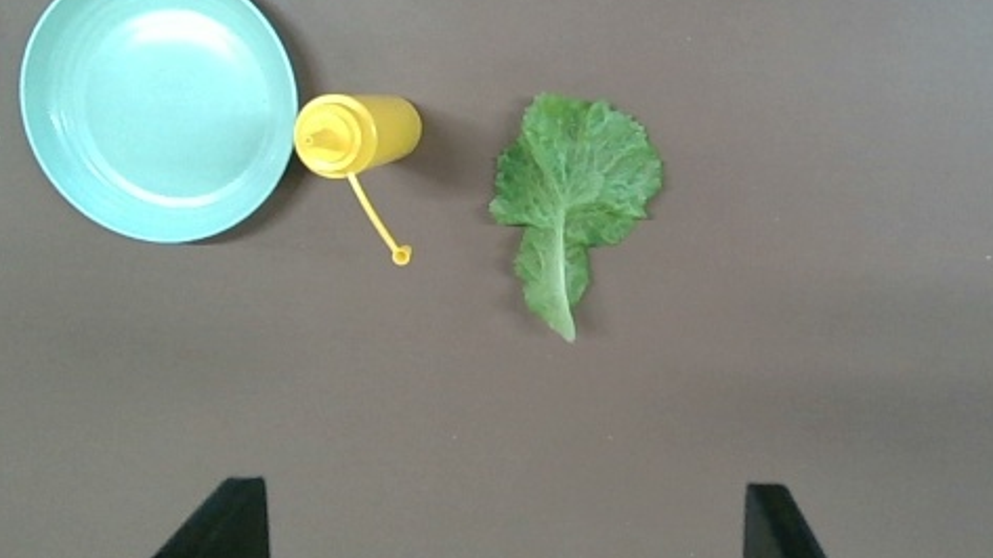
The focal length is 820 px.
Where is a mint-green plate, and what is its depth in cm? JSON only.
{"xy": [156, 101], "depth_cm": 58.9}
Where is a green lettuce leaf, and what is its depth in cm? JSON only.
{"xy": [574, 194], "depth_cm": 58.1}
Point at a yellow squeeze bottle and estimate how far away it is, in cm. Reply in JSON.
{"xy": [357, 135], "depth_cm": 44.8}
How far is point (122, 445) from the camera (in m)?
0.638
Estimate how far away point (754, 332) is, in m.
0.615
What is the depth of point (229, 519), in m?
0.133
